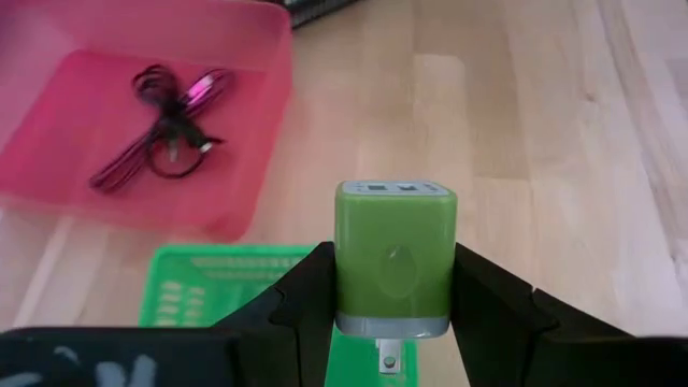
Which of the spot at pixel (104, 263) and the spot at pixel (257, 76) is the camera farther from? -> The spot at pixel (257, 76)
Tell me the distance from the viewpoint to the spot at pixel (596, 34). In mm, please. -> 343 mm
Tell me the distance from the viewpoint to the spot at pixel (289, 178). In mm, please. -> 285 mm
How distant is the spot at pixel (143, 167) from the spot at pixel (104, 263), in mm? -> 82 mm
The spot at pixel (174, 140) is how far from the camera, in mm? -> 272 mm
